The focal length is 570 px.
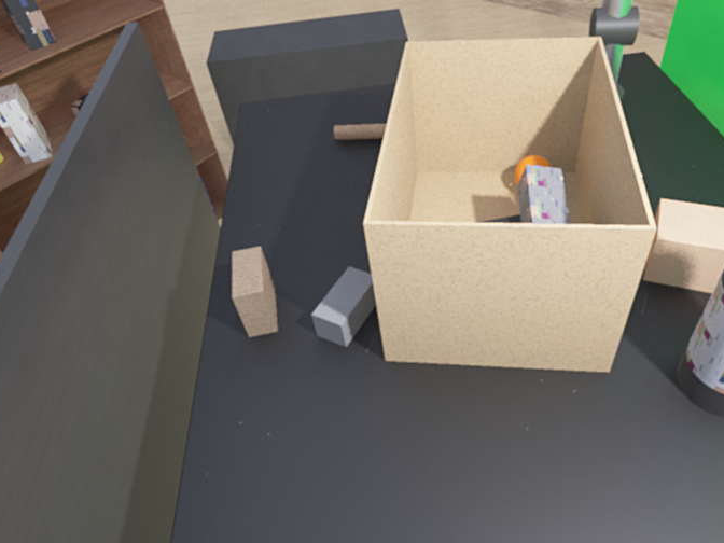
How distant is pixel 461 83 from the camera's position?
81.8 centimetres

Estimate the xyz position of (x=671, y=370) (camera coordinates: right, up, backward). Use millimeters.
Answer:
(353, -112, -631)

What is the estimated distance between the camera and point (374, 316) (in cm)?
74.3

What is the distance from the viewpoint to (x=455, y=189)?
2.951 ft

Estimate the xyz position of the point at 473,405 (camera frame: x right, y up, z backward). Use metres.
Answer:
(0.125, -0.150, -0.634)

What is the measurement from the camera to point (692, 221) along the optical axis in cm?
68.5

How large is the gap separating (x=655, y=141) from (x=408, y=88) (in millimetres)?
445

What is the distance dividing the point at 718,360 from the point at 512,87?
0.46m

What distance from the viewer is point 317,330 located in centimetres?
72.2

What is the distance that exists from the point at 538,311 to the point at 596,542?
8.76 inches

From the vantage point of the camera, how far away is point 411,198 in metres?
0.86

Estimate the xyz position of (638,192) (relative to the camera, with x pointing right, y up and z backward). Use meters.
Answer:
(0.263, 0.075, -0.529)

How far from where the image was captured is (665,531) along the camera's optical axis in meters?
0.52

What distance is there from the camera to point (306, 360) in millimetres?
708

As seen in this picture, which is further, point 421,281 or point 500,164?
point 500,164

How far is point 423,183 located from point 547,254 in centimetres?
41.8

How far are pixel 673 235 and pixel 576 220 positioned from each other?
16.1cm

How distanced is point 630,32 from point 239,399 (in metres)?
0.81

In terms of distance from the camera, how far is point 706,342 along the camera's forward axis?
55.0cm
